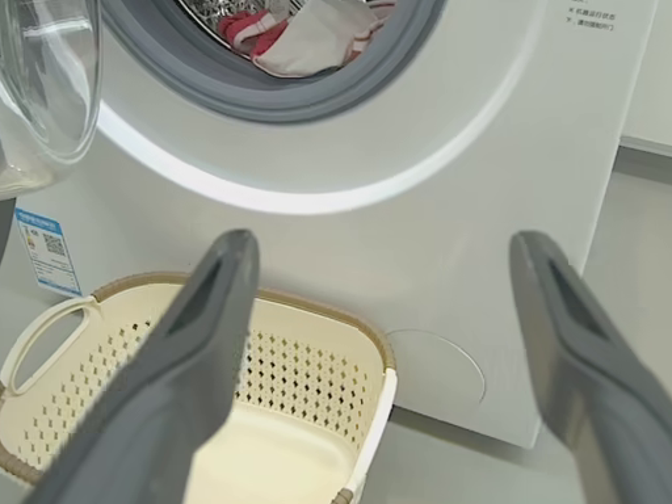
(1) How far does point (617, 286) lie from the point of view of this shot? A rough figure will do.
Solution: 843 millimetres
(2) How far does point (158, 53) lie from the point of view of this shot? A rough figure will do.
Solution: 531 millimetres
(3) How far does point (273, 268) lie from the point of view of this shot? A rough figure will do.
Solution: 583 millimetres
